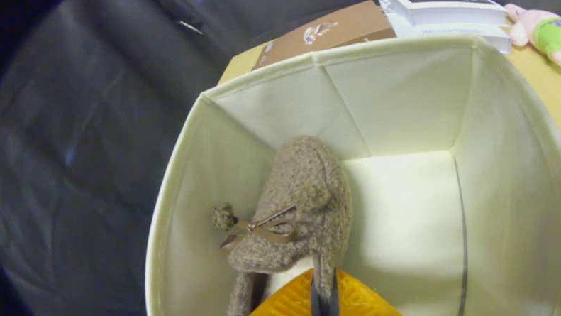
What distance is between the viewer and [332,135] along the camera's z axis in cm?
20.1

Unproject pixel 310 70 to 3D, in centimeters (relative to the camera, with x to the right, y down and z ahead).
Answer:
(1.6, -6.4, 13.9)

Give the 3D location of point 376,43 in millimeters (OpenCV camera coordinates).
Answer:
(48, -75, 107)

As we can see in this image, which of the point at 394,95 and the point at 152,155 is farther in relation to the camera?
the point at 152,155

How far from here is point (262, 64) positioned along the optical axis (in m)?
0.42

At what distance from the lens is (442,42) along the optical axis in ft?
0.29

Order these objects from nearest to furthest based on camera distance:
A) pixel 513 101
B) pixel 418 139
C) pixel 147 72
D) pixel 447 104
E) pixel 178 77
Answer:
pixel 513 101 < pixel 447 104 < pixel 418 139 < pixel 147 72 < pixel 178 77

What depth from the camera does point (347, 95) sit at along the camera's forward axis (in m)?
0.15

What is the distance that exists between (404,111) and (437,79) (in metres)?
0.04

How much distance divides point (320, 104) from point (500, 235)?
0.16 metres

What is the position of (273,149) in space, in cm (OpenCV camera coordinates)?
(-0.7, -1.0, 23.4)

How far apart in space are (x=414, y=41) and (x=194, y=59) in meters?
0.76

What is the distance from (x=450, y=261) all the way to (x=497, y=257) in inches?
3.15

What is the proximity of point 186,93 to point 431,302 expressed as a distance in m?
0.79

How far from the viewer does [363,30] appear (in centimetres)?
27.4

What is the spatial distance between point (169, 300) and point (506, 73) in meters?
0.23

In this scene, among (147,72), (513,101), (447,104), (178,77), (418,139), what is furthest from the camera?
(178,77)

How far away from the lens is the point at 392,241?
0.18 m

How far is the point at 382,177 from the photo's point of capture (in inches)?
8.32

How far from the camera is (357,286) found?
0.10m

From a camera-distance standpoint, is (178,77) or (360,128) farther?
(178,77)

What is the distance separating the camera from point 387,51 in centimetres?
10.9

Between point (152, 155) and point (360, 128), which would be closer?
point (360, 128)
